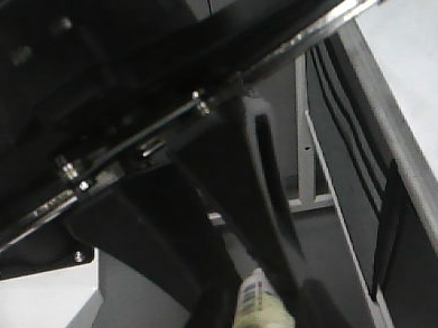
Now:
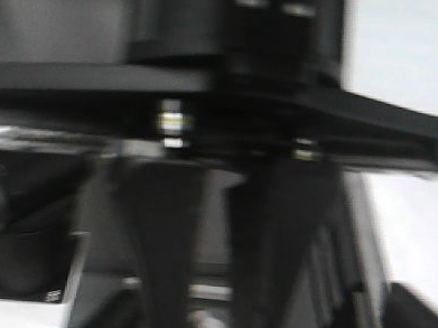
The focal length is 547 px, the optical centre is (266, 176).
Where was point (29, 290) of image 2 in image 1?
[54, 257]
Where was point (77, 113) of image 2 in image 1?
moved
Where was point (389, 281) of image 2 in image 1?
[417, 145]
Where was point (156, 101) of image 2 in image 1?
moved
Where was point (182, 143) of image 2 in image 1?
moved
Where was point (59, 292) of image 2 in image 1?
[86, 250]
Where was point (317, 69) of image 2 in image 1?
moved
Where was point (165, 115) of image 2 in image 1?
moved
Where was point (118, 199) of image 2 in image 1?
moved
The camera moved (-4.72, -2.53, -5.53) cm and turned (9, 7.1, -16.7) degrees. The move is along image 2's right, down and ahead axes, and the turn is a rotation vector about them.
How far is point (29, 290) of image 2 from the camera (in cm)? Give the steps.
Same point in image 1: (54, 257)
Lens distortion: small
With the camera's turn undone = (54, 257) rotated by (-9, -7.1, 16.7) degrees = (-64, 272)
Shift in x = -64 - 29 = -93 px
Pixels from centre = -64 - 266 = -330 px
Depth = (focal length * move right - pixels from centre * move ahead) / shift = (547 * (-4.72) - (-330) * (-5.53)) / (-93) = (-2581.84 - 1824.9) / (-93) = -4406.74 / (-93) = 47.4 cm
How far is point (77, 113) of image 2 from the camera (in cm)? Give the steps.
Same point in image 1: it moved, so can't triangulate
Depth ~ 13.1 cm
